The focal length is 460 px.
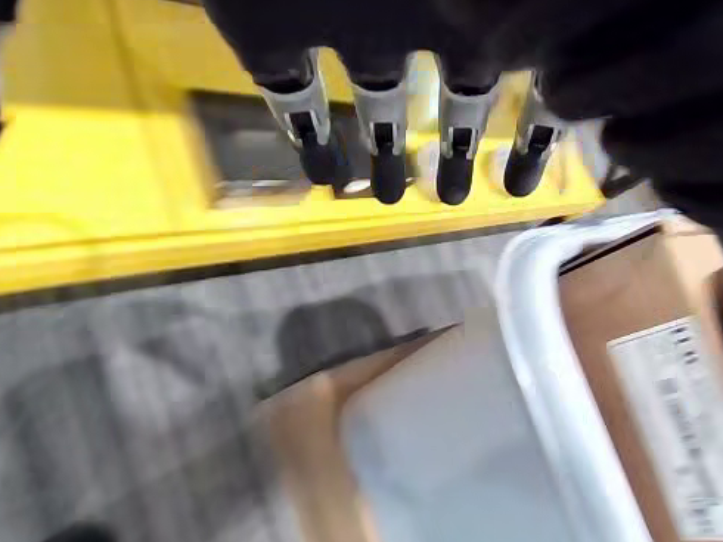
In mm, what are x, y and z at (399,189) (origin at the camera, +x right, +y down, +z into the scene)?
(16, -32, 190)

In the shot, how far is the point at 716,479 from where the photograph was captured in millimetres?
212

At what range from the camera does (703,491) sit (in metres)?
0.217

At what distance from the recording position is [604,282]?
0.249 m

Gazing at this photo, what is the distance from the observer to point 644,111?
0.072 metres

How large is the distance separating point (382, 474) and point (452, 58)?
1.440 ft

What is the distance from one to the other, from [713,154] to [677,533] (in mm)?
243

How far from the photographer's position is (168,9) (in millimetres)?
596

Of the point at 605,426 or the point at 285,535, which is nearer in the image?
the point at 605,426

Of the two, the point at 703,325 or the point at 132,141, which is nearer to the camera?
the point at 703,325

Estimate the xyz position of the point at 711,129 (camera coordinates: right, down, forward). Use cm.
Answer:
(6.0, -2.4, 7.7)

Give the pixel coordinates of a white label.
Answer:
(689, 424)

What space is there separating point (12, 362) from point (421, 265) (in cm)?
61.7

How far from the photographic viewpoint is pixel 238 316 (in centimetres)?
68.5

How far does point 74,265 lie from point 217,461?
0.292m

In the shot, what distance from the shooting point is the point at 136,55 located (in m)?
0.553

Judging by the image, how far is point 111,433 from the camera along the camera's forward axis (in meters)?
0.561

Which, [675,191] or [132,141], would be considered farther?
[132,141]
